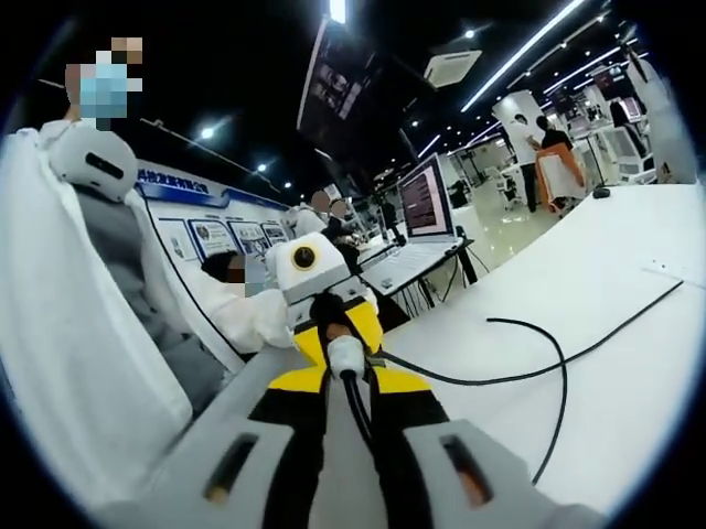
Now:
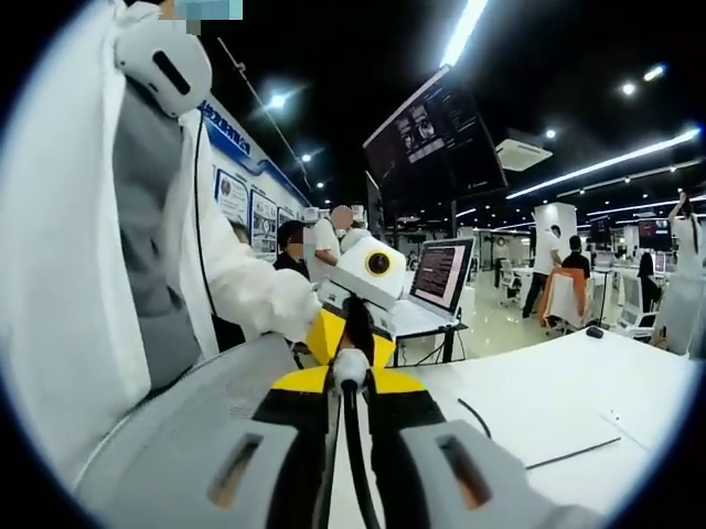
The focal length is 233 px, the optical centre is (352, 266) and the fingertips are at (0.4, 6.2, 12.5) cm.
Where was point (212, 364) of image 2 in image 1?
[235, 380]
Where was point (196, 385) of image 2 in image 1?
[226, 402]
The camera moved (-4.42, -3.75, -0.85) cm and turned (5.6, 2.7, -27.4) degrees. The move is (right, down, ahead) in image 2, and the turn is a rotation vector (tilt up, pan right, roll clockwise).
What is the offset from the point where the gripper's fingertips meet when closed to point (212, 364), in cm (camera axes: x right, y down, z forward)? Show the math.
Match in image 1: (235, 380)
Lens distortion: too large to triangulate
Depth by eye ~ 22.4 cm
Right of the camera ~ -16.8 cm
Down from the camera ~ 11.7 cm
Offset = (right, down, depth) - fingertips = (-16.8, 11.7, 22.4) - (0.4, 6.2, 12.5) = (-17.2, 5.5, 9.9) cm
Between the fingers? no
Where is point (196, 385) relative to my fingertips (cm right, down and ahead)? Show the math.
Match in image 1: (226, 402)
Lens distortion: too large to triangulate
Depth by eye ~ 18.6 cm
Right of the camera ~ -16.9 cm
Down from the camera ~ 12.9 cm
Offset = (right, down, depth) - fingertips = (-16.9, 12.9, 18.6) - (0.4, 6.2, 12.5) = (-17.3, 6.7, 6.1) cm
Between the fingers? no
